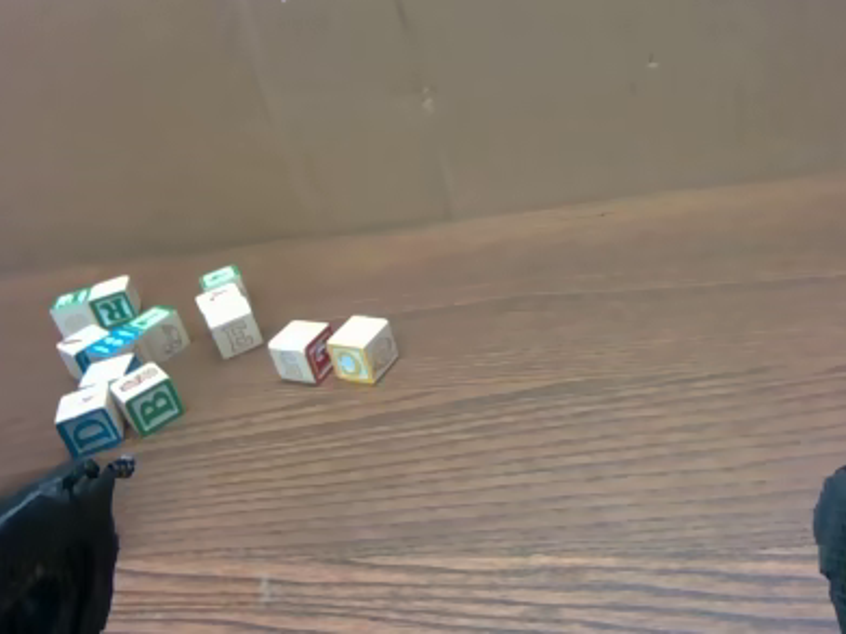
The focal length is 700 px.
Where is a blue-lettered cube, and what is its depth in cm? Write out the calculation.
Location: (87, 414)
Endpoints: (78, 390), (98, 450)
Apparent size = √((98 - 78)² + (450 - 390)²) = 63 px
True size ≈ 4.0 cm
Distance = focal length · true size / apparent size = 700 · 4.0 / 63 = 44.4 cm
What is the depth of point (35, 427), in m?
0.48
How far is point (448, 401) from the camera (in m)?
0.41
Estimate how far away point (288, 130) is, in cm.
64.4
